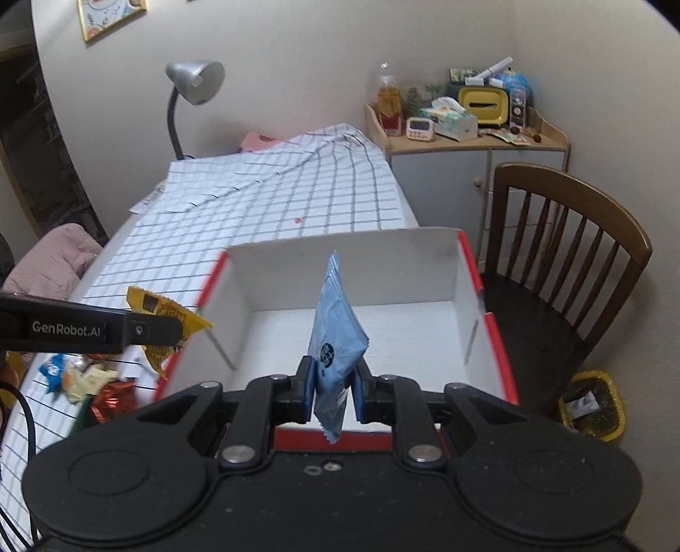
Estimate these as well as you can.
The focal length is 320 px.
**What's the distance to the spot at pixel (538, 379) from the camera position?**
around 58.3 cm

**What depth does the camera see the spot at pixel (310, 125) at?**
around 99.9 cm

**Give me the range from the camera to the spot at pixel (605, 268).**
around 52.2 cm

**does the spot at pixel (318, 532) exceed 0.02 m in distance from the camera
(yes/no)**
yes

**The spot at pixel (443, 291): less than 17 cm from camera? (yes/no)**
no

